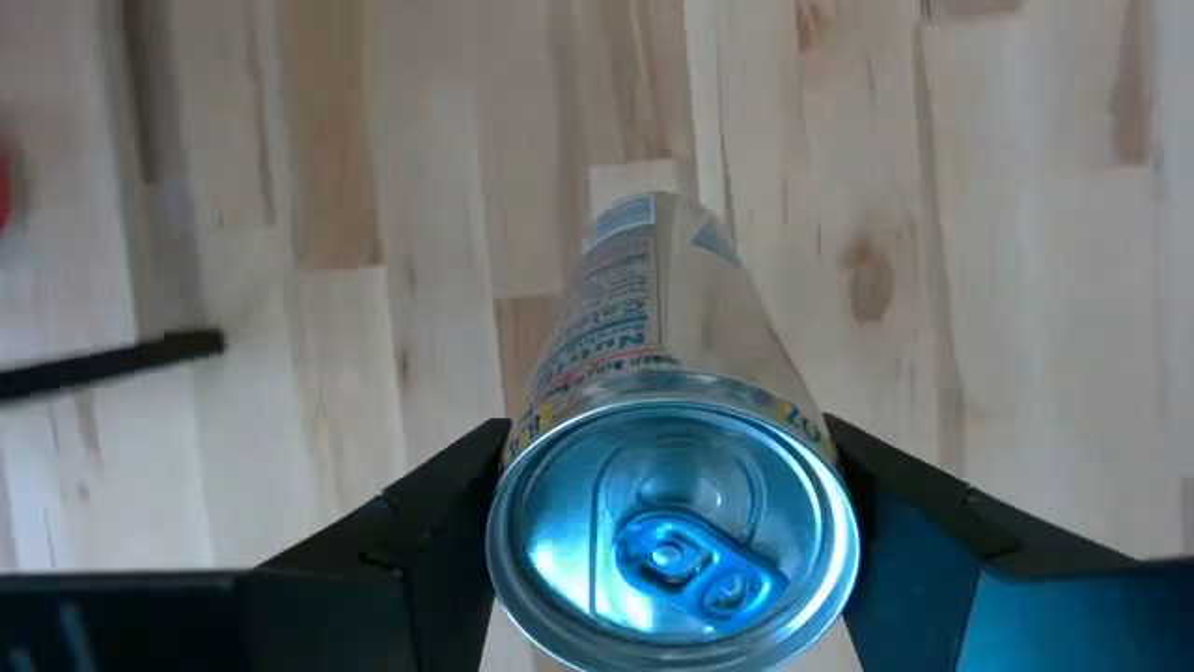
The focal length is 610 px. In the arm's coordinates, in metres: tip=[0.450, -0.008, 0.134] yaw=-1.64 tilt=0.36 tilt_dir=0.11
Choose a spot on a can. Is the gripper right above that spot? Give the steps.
Can: at (674, 531)
Going straight down, the gripper lands at: (657, 446)
Offset right in the image ≈ 0.001 m
Offset up in the image ≈ -0.005 m
Image right, in the arm's axes = (cos(yaw), sin(yaw)) = (cos(-1.64), sin(-1.64)) = (-0.069, -0.998)
Image up, in the arm's axes = (-sin(yaw), cos(yaw)) = (0.998, -0.069)
Move = offset right × image right + offset up × image up = 0.001 × (-0.069, -0.998) + (-0.005) × (0.998, -0.069) = (-0.005, -0.001) m
Target = tip + move = (0.450, -0.008) + (-0.005, -0.001) = (0.445, -0.009) m
Length of the move = √((-0.005)² + (-0.001)²) = 0.005 m
Lined up (within 0.02 m)? 0.005 < 0.02, so yes
